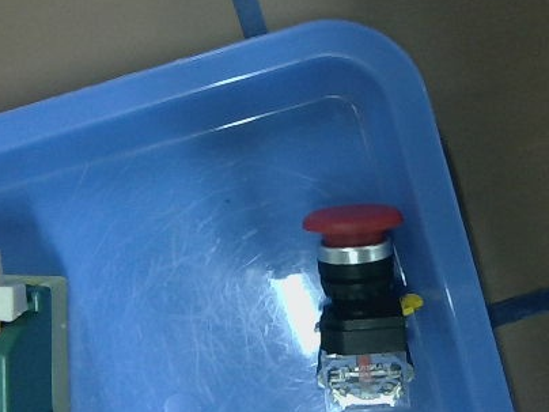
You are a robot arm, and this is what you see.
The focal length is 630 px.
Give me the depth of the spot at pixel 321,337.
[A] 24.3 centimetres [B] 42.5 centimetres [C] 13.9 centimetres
[A] 24.3 centimetres
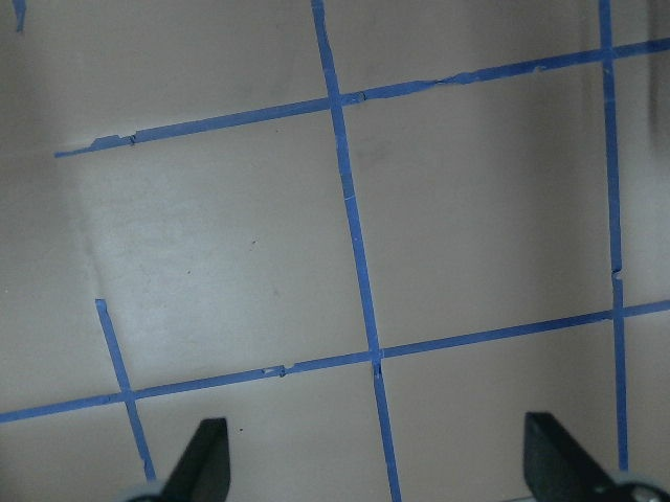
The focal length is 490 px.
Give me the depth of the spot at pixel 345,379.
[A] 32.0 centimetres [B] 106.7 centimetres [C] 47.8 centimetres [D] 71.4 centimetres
[C] 47.8 centimetres
